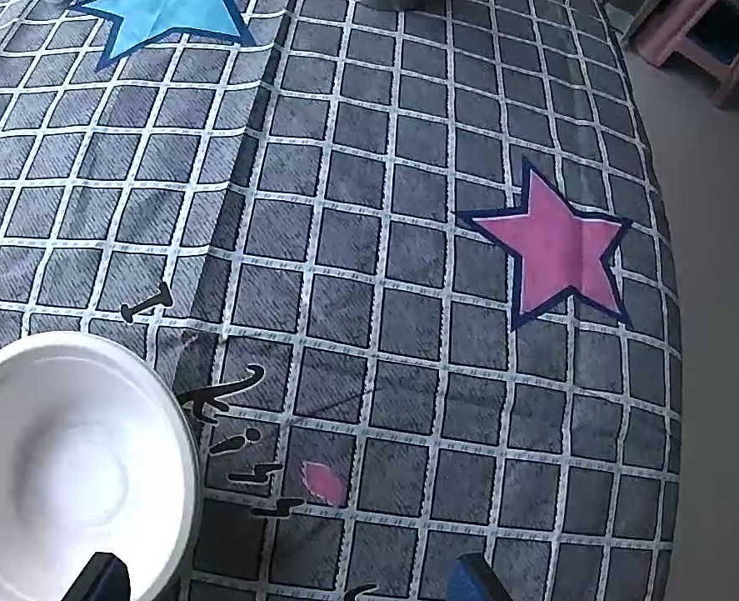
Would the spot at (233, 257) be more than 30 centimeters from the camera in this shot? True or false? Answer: False
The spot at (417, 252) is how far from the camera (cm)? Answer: Roughly 26.8 centimeters.
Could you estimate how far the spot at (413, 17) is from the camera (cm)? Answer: It's roughly 34.2 centimeters from the lens.
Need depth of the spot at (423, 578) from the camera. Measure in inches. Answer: I'd say 8.3 inches.
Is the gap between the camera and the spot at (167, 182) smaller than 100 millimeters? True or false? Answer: False
